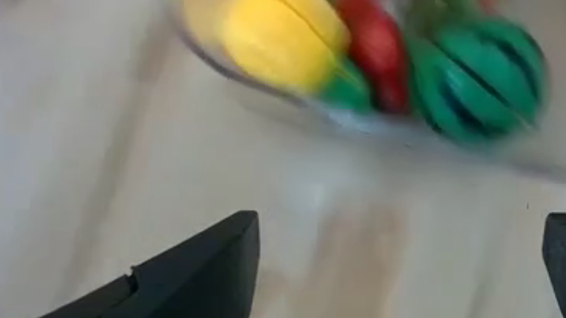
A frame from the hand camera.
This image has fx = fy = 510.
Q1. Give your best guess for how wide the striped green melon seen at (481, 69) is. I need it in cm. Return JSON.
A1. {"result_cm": 6.0}

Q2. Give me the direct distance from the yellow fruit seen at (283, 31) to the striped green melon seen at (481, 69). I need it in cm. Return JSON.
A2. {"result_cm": 8.6}

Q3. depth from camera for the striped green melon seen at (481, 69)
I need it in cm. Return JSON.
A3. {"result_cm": 21.8}

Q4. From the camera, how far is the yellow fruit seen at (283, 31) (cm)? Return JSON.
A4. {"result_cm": 20.9}

